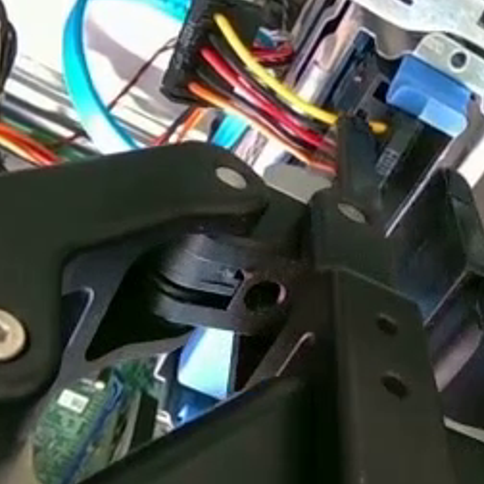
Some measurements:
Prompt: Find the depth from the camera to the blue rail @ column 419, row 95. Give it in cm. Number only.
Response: 15.0

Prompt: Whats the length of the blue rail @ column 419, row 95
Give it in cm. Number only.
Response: 1.7

